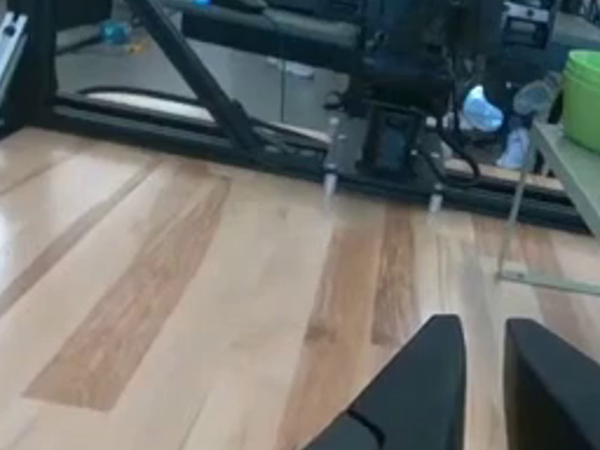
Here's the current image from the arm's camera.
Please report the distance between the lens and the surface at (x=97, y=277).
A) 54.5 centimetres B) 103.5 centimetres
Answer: A)
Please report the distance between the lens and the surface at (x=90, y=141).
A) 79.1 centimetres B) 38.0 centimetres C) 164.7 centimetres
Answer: A)
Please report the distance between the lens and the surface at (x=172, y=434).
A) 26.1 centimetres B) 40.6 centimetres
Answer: B)
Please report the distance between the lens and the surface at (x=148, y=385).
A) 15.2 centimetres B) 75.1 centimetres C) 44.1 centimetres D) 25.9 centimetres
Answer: C)
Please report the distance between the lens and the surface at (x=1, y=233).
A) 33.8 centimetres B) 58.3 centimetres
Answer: B)
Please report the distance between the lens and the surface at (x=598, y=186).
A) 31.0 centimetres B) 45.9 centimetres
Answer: B)
